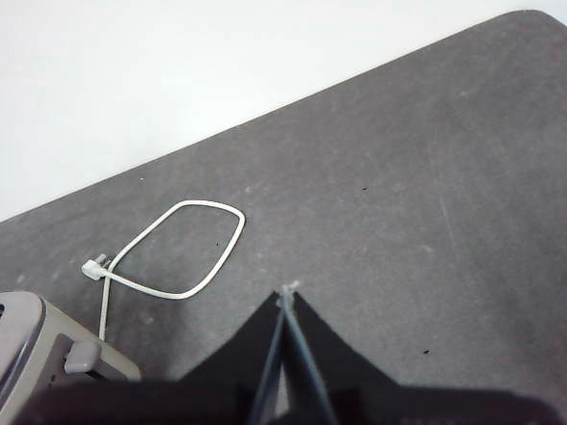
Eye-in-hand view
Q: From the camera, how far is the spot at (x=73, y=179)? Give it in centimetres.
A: Approximately 86.2 centimetres.
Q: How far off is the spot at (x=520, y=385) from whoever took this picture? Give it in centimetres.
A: Approximately 36.5 centimetres.
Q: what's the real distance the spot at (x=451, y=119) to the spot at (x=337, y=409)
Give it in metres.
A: Approximately 0.607 metres.
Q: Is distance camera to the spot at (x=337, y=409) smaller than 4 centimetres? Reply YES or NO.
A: NO.
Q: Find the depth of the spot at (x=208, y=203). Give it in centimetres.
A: Approximately 68.6 centimetres.
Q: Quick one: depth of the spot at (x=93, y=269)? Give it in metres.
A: Approximately 0.648 metres.
